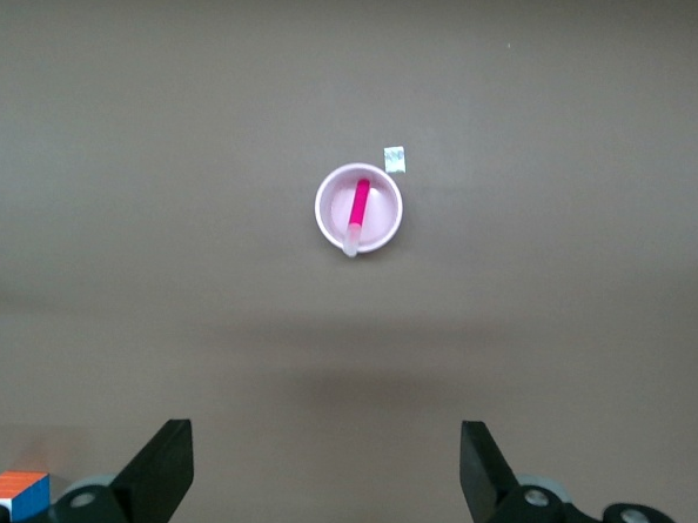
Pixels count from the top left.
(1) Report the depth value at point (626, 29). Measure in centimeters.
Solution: 52.4 cm.
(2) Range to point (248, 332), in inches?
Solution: 23.0 in.
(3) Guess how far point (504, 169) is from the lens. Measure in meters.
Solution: 0.547 m.
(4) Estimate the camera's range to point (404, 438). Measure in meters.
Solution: 0.580 m.
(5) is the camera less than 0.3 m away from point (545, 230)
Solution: Nope.
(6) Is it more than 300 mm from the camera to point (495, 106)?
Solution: Yep.
